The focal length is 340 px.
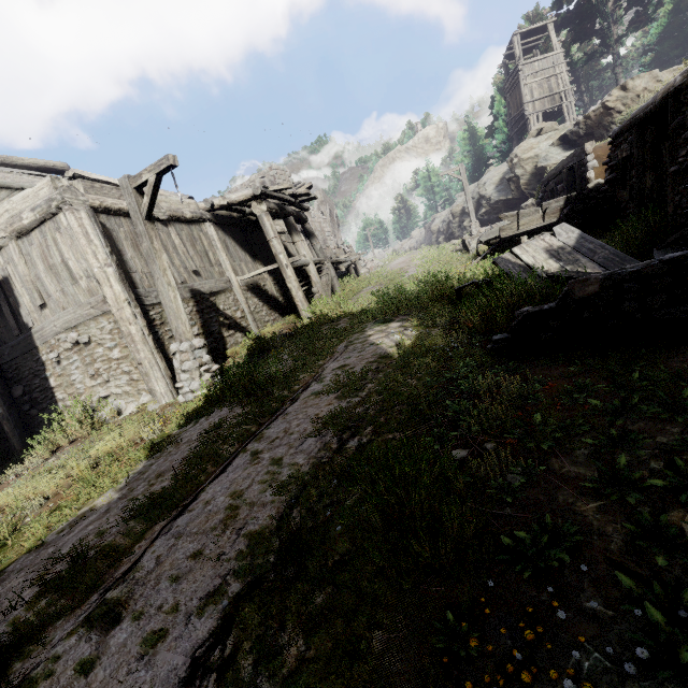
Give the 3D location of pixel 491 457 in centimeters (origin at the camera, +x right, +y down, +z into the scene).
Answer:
(114, 88, 266)

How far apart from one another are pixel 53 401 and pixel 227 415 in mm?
6988

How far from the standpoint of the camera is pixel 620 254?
5.54 m

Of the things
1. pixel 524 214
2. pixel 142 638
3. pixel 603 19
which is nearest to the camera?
pixel 142 638

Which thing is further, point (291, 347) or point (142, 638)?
point (291, 347)

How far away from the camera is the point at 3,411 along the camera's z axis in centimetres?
917

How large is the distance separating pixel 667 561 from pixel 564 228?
6.57 metres

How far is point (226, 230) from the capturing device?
13438 mm

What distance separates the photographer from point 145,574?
2674mm

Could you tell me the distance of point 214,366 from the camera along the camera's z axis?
785 cm

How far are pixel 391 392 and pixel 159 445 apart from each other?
3.37m

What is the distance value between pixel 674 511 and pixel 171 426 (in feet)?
19.8

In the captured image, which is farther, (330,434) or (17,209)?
(17,209)

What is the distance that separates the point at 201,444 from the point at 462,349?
12.5ft

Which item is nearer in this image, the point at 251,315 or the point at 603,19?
the point at 251,315

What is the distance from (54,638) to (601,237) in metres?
12.8

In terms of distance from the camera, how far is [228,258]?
12945mm

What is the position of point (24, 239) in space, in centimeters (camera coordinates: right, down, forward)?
(-771, -253, 829)

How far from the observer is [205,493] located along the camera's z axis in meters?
3.53

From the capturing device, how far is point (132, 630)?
7.21ft

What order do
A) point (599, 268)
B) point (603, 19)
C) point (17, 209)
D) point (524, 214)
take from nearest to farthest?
1. point (599, 268)
2. point (17, 209)
3. point (524, 214)
4. point (603, 19)

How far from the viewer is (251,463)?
12.5ft

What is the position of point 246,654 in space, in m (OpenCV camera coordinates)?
(-0.51, 1.62, 1.79)
